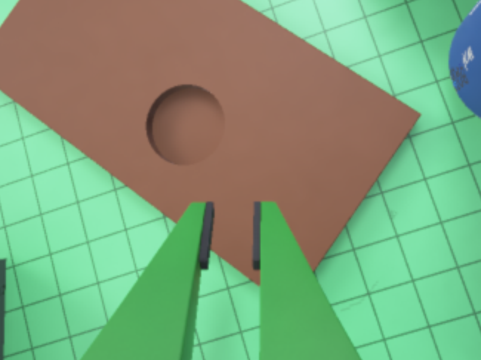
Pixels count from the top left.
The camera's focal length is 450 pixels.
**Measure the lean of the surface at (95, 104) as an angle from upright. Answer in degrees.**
90°

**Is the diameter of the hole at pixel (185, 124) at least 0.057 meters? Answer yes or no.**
no

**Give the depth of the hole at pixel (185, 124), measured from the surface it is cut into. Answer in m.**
0.007 meters

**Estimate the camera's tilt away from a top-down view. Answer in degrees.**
11°

